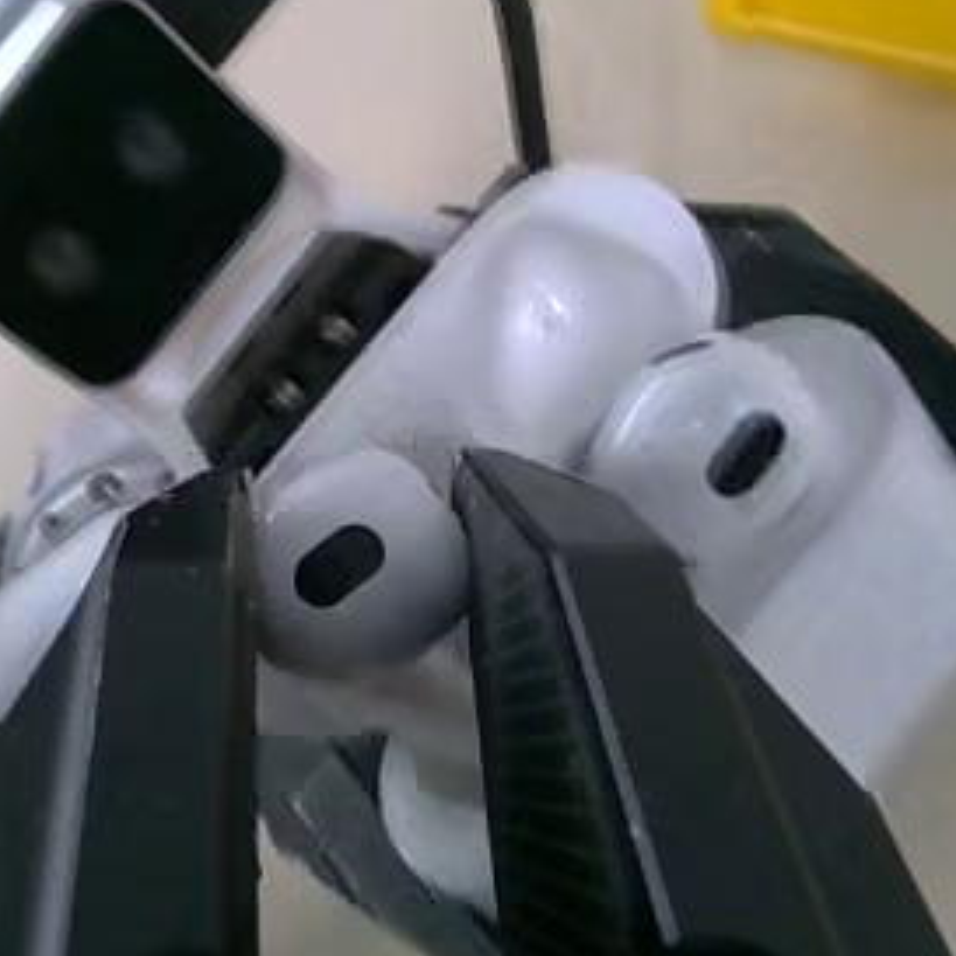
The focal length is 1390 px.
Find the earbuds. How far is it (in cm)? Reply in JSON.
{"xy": [362, 555], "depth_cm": 9.9}
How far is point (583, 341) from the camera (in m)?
0.125
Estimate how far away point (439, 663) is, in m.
0.112
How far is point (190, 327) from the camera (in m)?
0.190
